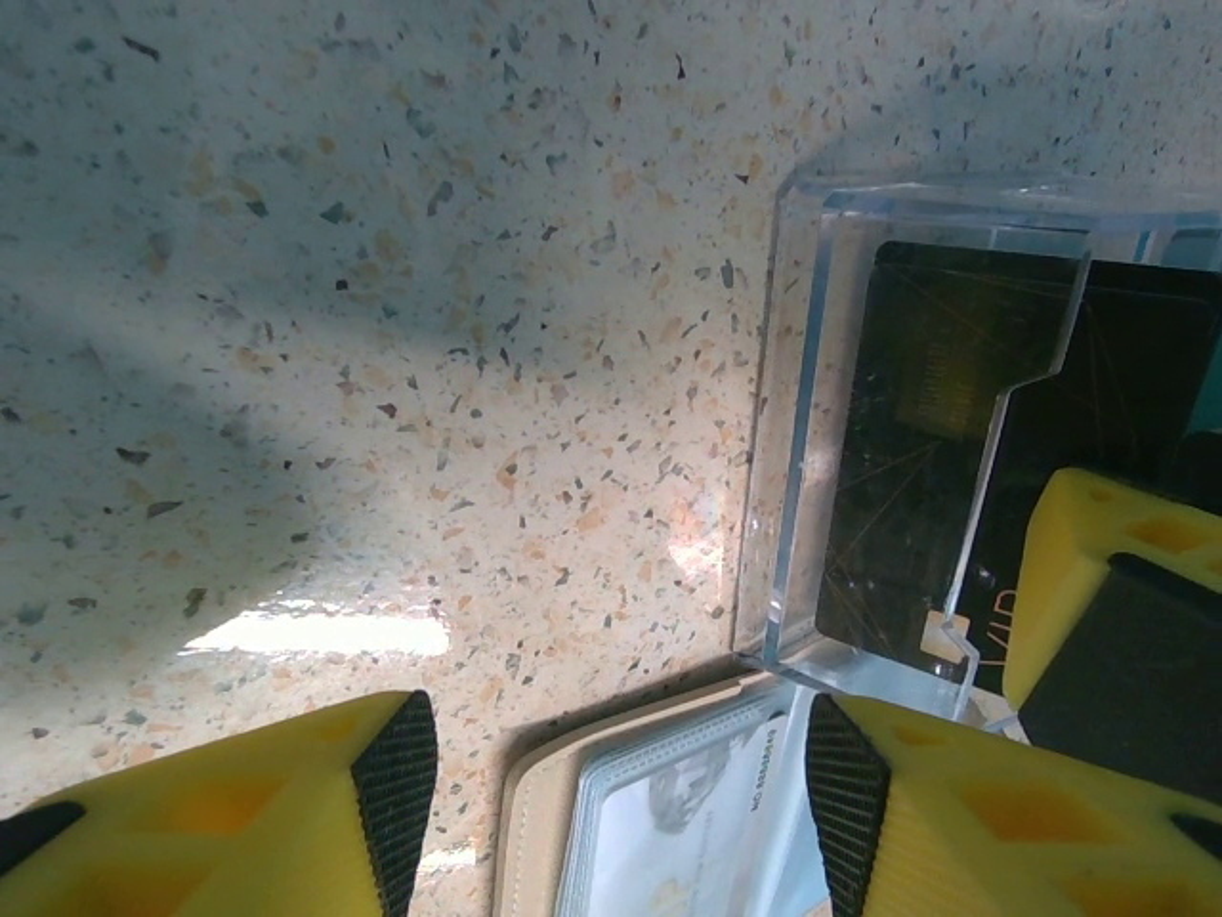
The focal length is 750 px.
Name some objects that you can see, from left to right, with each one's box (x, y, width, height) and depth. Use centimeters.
beige card holder: [493, 672, 280, 245]; 14.7 cm
clear plastic box: [735, 172, 487, 546]; 14.1 cm
black card: [815, 243, 264, 428]; 13.6 cm

